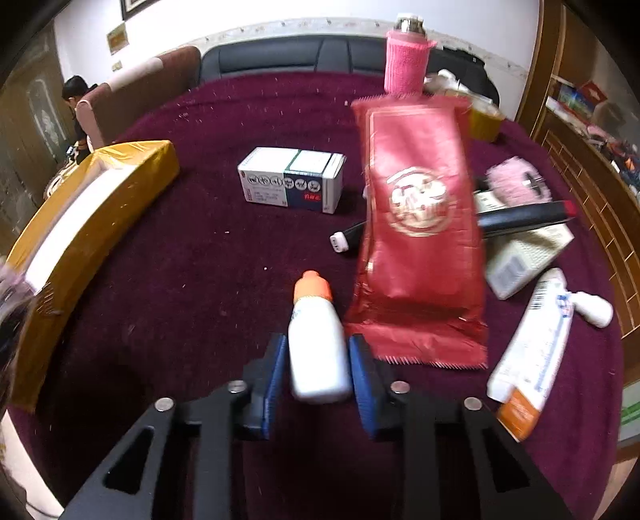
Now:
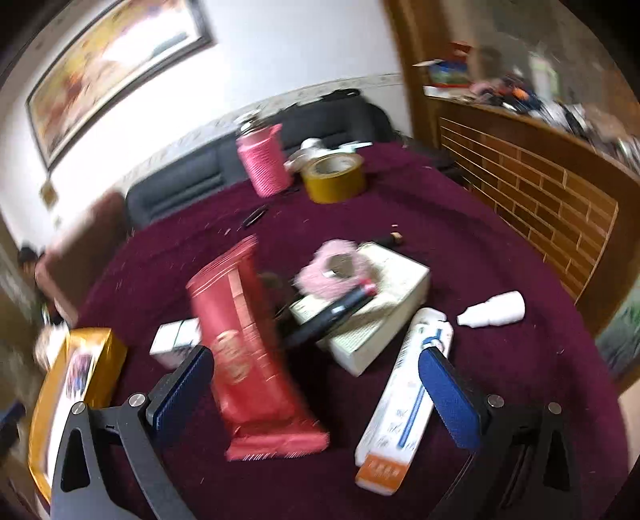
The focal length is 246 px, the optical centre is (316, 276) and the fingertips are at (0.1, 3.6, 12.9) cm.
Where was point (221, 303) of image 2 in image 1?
[415, 139]
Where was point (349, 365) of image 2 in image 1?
[497, 283]
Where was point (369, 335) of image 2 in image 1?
[545, 258]
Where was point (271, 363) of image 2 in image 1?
[474, 230]
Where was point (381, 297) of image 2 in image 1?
[556, 232]
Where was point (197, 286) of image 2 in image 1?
[373, 109]
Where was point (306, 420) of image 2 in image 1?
[472, 321]
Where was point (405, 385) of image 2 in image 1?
[545, 328]
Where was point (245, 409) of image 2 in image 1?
[410, 278]
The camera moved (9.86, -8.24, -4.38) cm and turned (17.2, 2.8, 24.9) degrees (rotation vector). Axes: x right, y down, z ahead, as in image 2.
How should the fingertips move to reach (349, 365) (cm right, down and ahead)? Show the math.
Match in image 1: (497, 283)
Lens distortion: too large to triangulate
Depth ≈ 18.4 cm
Right of the camera ≈ 2.6 cm
Down from the camera ≈ 7.1 cm
Offset = (right, down, depth) − fingertips = (2.6, 7.1, 18.4) − (0.1, 3.6, 12.9) = (2.5, 3.5, 5.5) cm
If I closed now, would that point be between the fingertips? no
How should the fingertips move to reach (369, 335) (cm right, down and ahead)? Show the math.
Match in image 1: (545, 258)
Lens distortion: too large to triangulate
Depth ≈ 17.5 cm
Right of the camera ≈ 3.9 cm
Down from the camera ≈ 4.3 cm
Offset = (right, down, depth) − fingertips = (3.9, 4.3, 17.5) − (0.1, 3.6, 12.9) = (3.8, 0.7, 4.6) cm
If I closed now, would that point be between the fingertips? no
